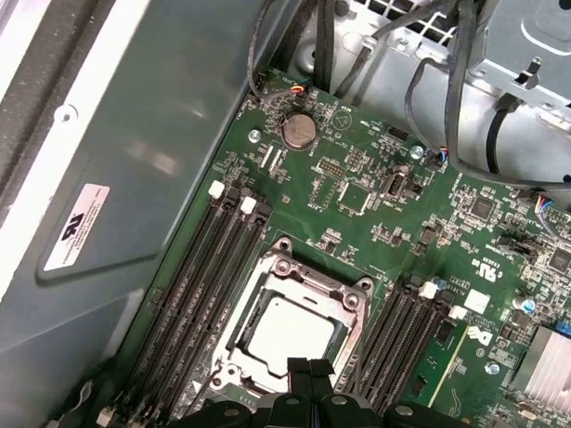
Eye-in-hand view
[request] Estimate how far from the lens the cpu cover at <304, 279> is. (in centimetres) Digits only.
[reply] 22.0
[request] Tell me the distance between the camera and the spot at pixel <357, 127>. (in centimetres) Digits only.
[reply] 22.9
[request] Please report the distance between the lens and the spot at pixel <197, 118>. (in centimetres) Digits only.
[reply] 17.6
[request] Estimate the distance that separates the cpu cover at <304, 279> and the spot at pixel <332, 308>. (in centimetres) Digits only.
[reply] 2.4
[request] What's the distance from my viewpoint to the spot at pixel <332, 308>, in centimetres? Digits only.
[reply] 21.8
